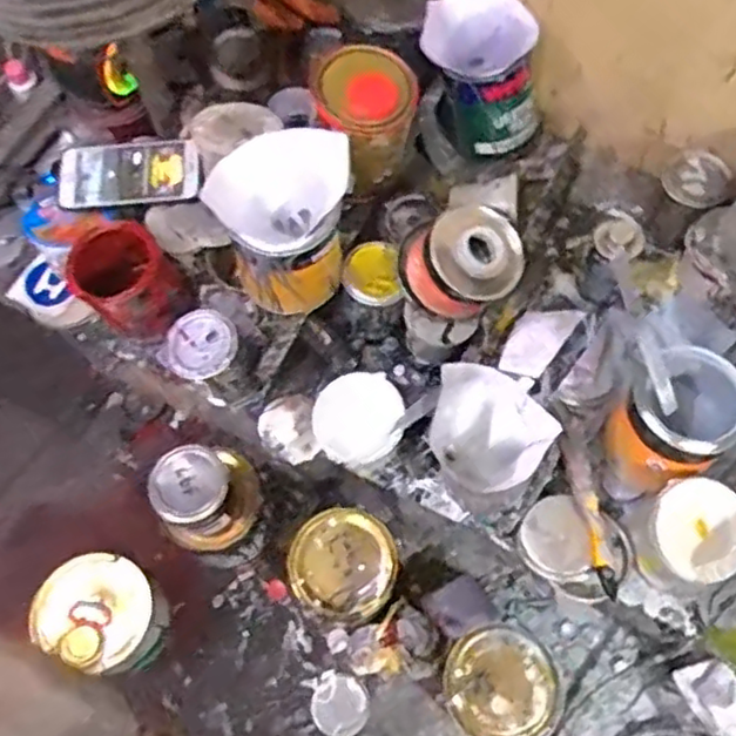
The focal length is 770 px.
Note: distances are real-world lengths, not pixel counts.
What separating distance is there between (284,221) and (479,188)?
279mm

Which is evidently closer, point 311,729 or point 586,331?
point 586,331

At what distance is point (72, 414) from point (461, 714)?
0.922 metres

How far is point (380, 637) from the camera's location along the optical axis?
4.364 feet

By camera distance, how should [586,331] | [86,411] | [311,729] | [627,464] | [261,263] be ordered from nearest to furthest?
[586,331], [261,263], [627,464], [311,729], [86,411]

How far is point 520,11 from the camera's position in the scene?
85.2cm

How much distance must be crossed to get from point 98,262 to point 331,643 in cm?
81.2

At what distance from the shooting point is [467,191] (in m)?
0.918

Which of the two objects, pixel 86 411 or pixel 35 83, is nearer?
pixel 35 83

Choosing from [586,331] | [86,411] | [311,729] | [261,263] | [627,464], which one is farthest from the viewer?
[86,411]

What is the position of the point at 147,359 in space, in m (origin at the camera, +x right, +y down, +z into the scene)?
(-0.259, -0.010, 0.919)

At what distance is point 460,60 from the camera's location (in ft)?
2.984

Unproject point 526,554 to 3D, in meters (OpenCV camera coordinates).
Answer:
(0.167, 0.195, 0.812)

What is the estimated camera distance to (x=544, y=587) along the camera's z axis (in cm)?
136.1

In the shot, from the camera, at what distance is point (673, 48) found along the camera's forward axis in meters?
0.839

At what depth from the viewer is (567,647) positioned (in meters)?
1.346

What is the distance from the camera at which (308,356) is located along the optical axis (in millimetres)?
903

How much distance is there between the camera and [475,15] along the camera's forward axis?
878mm

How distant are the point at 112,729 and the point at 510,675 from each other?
0.753 meters

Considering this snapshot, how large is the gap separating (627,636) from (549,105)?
35.30 inches

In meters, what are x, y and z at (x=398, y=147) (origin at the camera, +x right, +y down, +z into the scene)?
(0.033, -0.235, 0.811)

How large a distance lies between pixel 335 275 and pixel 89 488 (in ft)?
2.950
